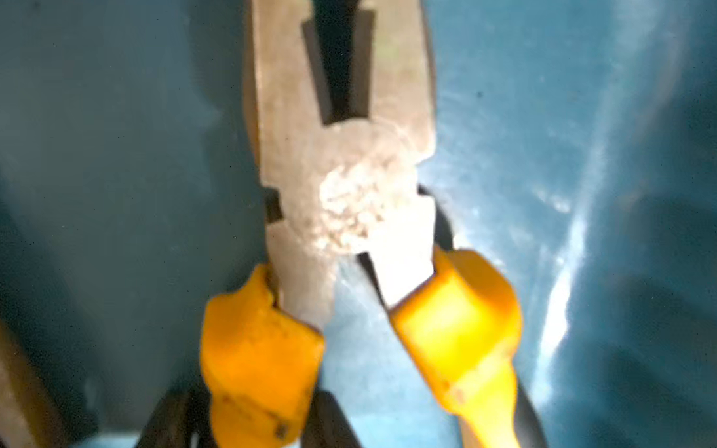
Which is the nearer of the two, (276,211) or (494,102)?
(276,211)

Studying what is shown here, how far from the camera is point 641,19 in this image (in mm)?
82

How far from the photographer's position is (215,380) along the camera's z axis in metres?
0.069

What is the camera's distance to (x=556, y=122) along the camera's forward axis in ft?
0.288

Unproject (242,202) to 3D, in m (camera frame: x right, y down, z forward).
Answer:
(-0.021, -0.004, 0.077)

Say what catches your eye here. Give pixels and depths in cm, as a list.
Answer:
- yellow-handled pliers [343,154]: 6.0 cm

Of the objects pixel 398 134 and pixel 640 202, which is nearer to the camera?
pixel 398 134

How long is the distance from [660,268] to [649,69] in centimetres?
3.3

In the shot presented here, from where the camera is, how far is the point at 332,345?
0.096 meters

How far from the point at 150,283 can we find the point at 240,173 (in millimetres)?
27

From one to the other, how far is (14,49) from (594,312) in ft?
0.386

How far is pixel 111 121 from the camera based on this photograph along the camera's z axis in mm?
64

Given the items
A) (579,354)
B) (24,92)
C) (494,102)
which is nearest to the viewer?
(24,92)

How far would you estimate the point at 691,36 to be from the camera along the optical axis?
0.081 meters

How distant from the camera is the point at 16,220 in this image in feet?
0.214

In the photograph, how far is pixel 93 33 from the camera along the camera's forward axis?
0.187 feet

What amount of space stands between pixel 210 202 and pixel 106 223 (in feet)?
0.062

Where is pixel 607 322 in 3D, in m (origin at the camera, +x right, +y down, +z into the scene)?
(0.047, 0.017, 0.106)
